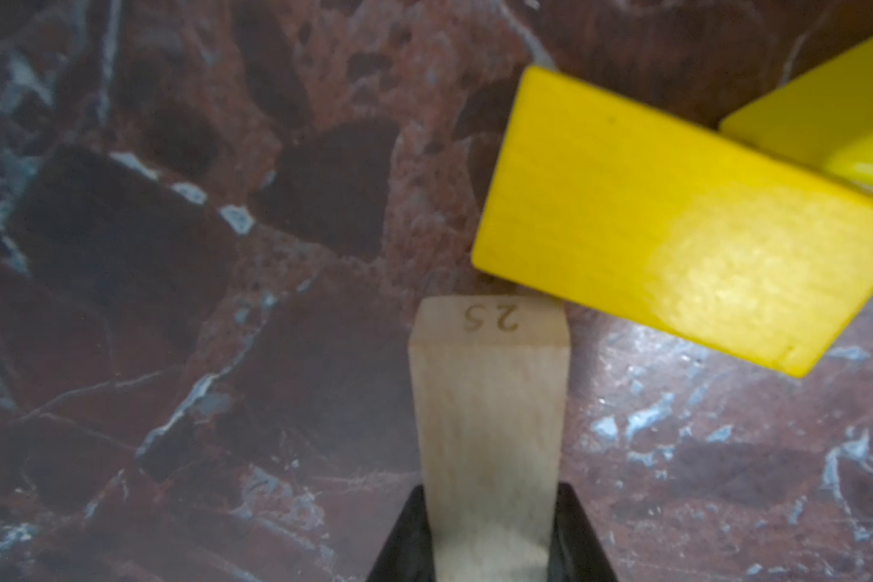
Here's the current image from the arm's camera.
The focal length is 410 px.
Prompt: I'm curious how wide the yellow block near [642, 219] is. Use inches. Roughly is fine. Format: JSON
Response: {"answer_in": 1}

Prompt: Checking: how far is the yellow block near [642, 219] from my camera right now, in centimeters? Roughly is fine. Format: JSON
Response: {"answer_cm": 6}

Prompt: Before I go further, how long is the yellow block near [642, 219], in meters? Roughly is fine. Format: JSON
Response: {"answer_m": 0.06}

